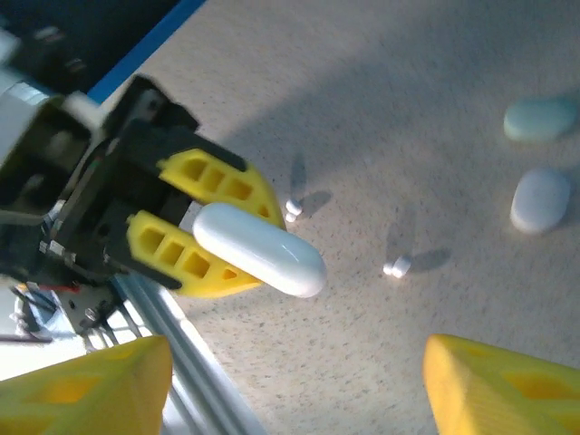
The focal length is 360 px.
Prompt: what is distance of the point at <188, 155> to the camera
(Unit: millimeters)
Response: 162

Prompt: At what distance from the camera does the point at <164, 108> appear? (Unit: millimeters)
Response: 184

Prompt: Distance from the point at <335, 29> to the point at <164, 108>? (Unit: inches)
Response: 16.3

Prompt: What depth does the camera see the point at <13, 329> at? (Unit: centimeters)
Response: 50.1

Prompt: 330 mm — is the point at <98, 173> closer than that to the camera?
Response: yes

